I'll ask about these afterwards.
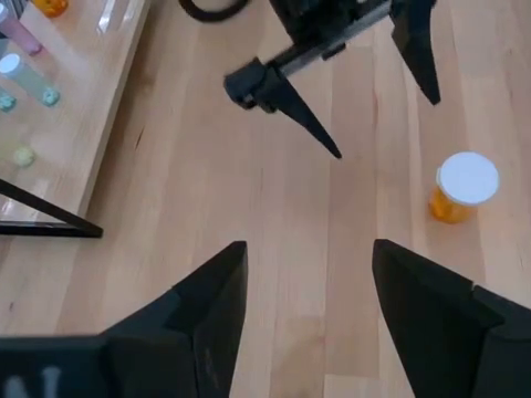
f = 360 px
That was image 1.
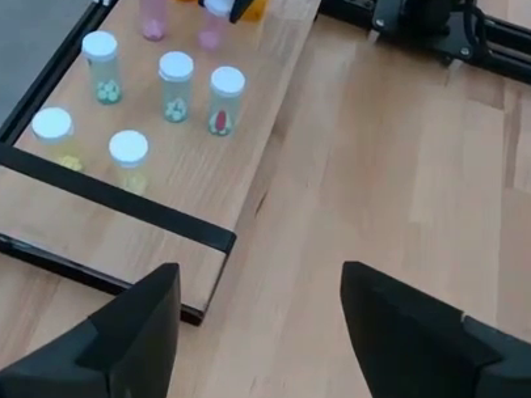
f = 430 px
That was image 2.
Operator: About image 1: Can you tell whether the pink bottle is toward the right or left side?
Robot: Left
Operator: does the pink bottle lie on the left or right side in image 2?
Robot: Left
